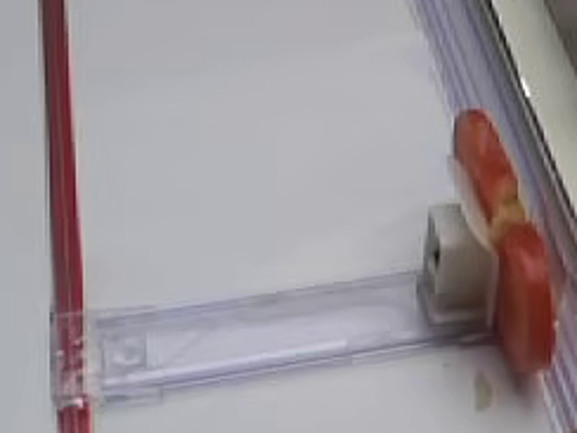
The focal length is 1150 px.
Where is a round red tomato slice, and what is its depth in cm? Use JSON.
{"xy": [523, 301], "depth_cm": 35.7}
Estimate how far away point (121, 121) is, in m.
0.48
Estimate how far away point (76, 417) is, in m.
0.39
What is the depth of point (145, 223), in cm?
44.5
